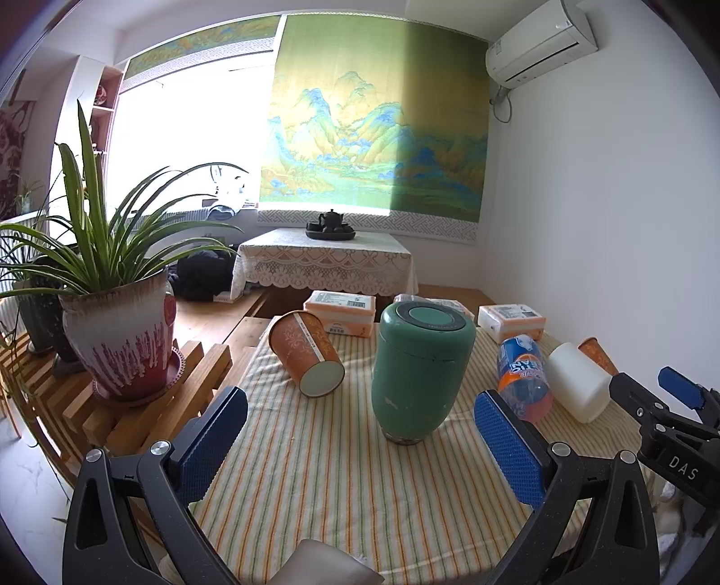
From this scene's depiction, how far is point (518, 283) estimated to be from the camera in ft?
4.541

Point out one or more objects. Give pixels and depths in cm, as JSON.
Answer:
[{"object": "table", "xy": [324, 486], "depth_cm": 18.7}, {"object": "whole orange patterned paper cup", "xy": [308, 356], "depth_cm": 27.5}, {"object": "green cylindrical metal cup", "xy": [423, 374], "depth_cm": 19.1}]

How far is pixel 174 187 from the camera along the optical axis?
1829 mm

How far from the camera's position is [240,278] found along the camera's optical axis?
1059 mm

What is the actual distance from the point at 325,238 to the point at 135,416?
1.106m

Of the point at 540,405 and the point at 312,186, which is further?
the point at 312,186

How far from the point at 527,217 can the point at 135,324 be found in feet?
5.413

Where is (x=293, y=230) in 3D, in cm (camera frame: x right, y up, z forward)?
(-39.7, 44.4, 153.2)

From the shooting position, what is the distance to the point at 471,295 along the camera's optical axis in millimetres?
1720

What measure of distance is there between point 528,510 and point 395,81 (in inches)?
78.40

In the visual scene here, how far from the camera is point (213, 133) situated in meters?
1.445

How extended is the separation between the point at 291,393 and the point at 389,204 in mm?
1564

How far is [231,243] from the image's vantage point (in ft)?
5.409

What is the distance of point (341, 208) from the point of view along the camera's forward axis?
1.650 meters

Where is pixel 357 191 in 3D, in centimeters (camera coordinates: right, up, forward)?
(-3.1, 71.9, 161.3)

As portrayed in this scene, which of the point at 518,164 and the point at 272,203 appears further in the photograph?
the point at 272,203

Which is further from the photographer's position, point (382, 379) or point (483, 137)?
point (483, 137)

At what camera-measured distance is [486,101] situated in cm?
136.0
